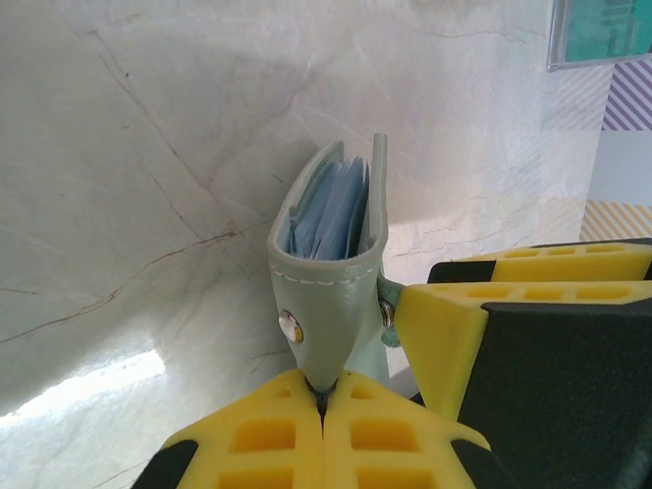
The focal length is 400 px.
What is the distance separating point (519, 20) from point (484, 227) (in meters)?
0.123

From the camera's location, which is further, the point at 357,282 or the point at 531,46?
the point at 531,46

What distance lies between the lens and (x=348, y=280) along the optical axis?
0.069m

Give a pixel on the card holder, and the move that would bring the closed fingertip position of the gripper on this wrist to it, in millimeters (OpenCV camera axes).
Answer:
[328, 280], offset (1, -29, -25)

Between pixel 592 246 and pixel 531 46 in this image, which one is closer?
pixel 592 246

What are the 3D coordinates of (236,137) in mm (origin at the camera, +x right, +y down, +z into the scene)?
(-24, -31, 113)

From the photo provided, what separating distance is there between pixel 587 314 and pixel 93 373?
0.360 ft

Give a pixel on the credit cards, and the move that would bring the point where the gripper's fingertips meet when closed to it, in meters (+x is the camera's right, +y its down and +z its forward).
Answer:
(331,218), offset (0.002, -0.042, 0.004)

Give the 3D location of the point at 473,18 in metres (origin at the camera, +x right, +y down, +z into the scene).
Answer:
(0.075, -0.111, 0.193)

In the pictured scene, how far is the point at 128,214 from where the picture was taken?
0.314ft

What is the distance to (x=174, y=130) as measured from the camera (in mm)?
99

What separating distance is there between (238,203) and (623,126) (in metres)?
0.558

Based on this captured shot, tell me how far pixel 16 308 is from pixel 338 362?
0.068 m

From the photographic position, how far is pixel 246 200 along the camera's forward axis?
0.392 ft

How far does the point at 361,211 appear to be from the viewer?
0.103 m

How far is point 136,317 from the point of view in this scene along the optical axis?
0.335ft

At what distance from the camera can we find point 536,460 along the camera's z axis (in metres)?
0.084

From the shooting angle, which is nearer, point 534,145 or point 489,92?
point 489,92

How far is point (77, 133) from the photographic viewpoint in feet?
0.278
